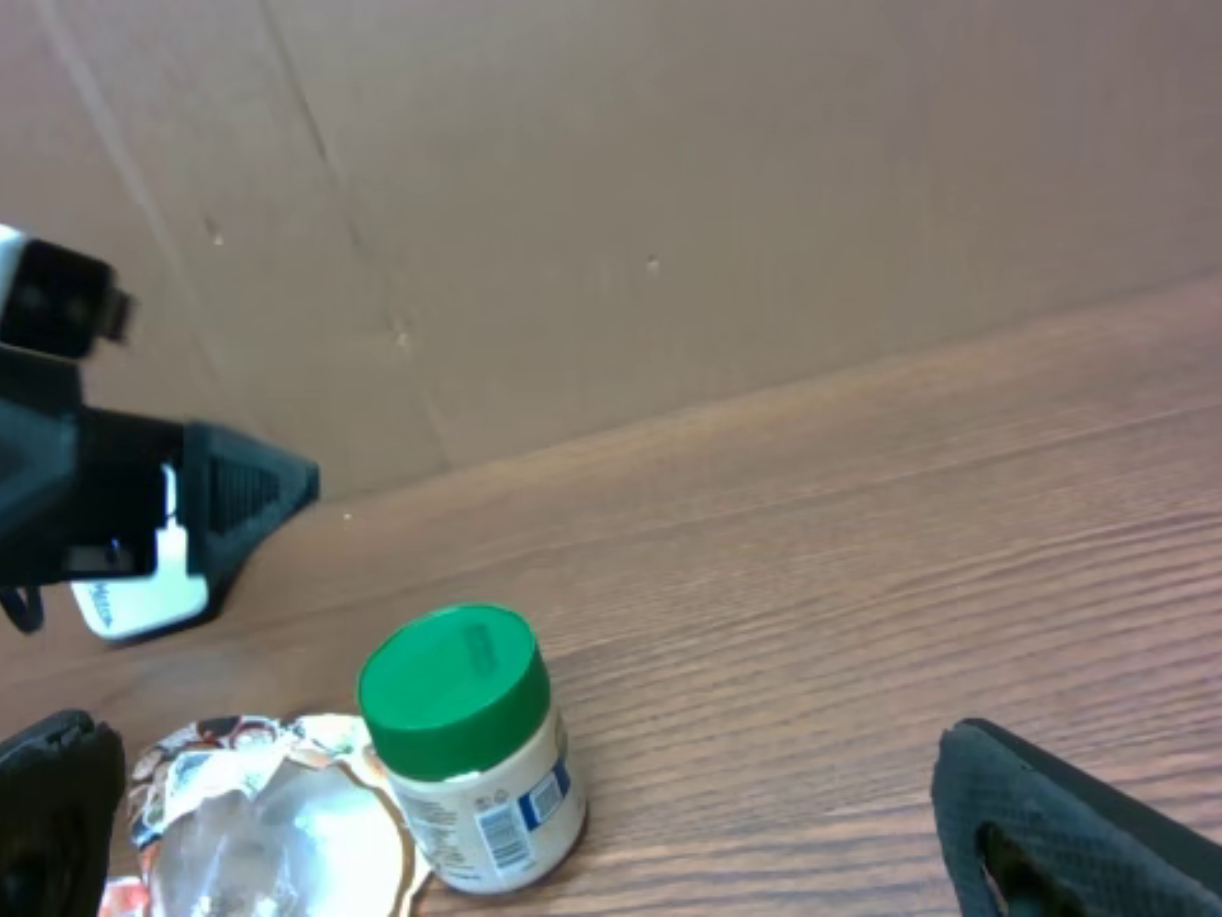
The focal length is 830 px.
width of the green Knorr lid (cm)?
around 6.2 cm

